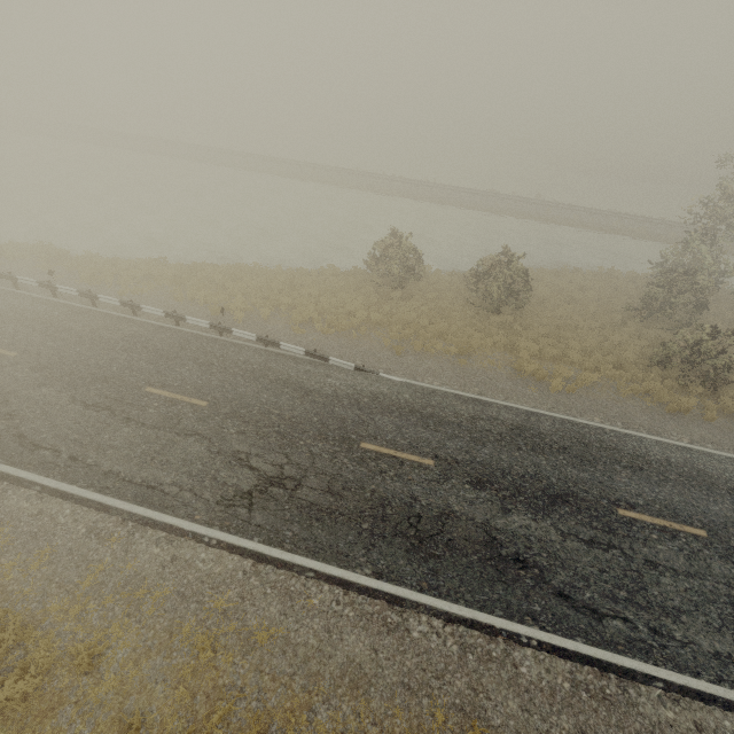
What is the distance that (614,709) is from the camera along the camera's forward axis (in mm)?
7066

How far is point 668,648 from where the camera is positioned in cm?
777

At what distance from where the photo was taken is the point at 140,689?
6.68 metres

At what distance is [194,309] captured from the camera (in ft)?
55.1

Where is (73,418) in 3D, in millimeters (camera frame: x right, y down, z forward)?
(-8795, 1532, 11016)

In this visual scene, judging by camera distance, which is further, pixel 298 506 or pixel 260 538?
pixel 298 506

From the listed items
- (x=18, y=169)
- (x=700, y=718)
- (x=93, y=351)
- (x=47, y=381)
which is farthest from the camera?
(x=18, y=169)

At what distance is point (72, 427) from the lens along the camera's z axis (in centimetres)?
1077

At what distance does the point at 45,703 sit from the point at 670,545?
13.9m

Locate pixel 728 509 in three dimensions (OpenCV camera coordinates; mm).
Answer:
(10399, 4103, 10547)

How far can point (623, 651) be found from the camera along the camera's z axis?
7672 millimetres

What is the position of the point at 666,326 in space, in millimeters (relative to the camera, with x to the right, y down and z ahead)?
(15501, -2104, 18969)

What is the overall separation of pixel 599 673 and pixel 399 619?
411 centimetres

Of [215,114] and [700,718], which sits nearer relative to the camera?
[700,718]

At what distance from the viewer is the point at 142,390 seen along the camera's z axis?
12.1m

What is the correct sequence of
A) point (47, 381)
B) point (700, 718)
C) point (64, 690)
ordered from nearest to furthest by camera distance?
1. point (64, 690)
2. point (700, 718)
3. point (47, 381)

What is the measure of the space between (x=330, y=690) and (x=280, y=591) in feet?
6.81

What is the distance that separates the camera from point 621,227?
33.7 m

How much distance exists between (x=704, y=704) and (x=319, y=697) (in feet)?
24.8

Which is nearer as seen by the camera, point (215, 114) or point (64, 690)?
point (64, 690)
